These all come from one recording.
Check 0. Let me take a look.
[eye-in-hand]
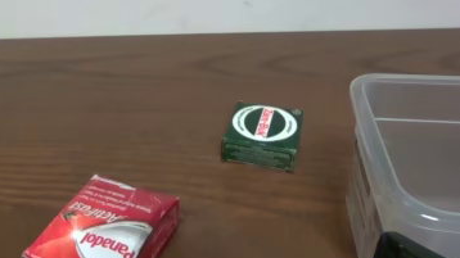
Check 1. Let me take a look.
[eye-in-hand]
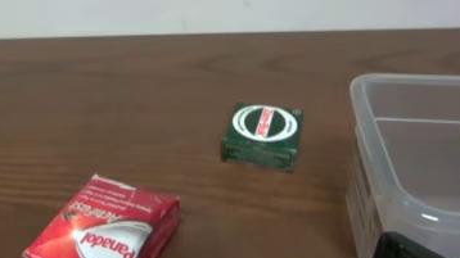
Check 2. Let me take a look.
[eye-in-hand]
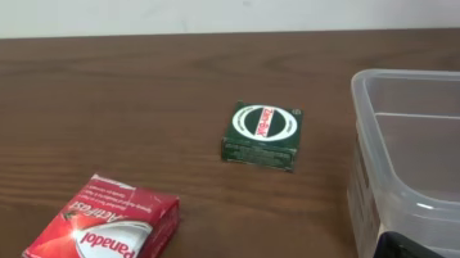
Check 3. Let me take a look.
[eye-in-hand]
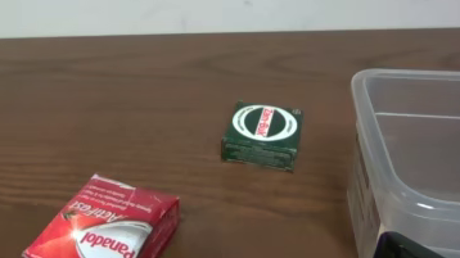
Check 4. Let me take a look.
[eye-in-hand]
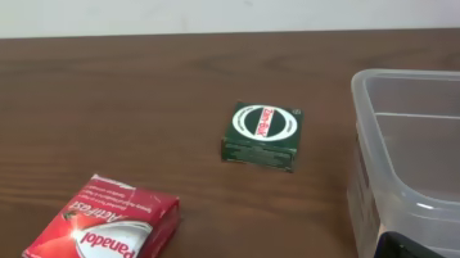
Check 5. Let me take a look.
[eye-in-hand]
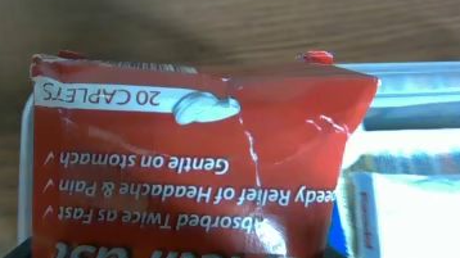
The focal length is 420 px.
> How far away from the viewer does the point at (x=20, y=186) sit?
178 mm
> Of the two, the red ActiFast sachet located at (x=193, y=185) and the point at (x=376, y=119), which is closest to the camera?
the red ActiFast sachet located at (x=193, y=185)
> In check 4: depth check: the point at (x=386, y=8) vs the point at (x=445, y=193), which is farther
the point at (x=386, y=8)
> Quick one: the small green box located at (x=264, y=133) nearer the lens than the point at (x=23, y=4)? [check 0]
yes
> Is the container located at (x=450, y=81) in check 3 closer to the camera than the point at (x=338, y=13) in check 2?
yes
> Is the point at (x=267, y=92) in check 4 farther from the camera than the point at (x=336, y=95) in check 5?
yes
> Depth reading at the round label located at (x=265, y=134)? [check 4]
366 mm
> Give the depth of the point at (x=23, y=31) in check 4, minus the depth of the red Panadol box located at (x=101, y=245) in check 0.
349 mm
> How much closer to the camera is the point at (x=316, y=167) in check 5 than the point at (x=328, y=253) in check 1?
226 mm
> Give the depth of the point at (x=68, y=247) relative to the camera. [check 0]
252 mm
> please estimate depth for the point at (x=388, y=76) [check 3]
311 mm
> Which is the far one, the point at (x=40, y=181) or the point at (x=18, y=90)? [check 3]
the point at (x=18, y=90)
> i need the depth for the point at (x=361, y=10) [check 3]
596 mm
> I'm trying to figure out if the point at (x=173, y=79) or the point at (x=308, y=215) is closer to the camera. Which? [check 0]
the point at (x=308, y=215)
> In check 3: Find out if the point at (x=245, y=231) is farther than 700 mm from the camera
no
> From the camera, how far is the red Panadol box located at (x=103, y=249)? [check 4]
250 mm
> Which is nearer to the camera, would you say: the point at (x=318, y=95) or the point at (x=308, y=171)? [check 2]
the point at (x=308, y=171)
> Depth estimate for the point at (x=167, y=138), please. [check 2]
405 mm
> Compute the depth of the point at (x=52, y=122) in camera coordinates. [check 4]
423 mm
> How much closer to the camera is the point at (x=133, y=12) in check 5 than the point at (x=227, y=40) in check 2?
315 mm
